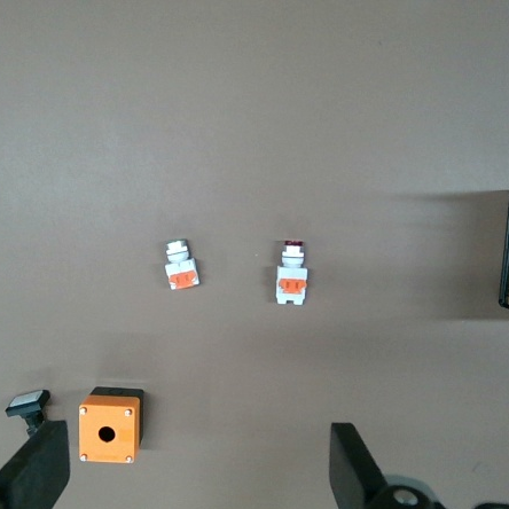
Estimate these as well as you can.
> I'm curious how wide the orange box at <110, 415> is.
A) 0.08 m B) 0.14 m
A
> Estimate the distance from the camera to the orange box at <110, 415>.
A) 0.94 m B) 0.57 m C) 0.34 m
B
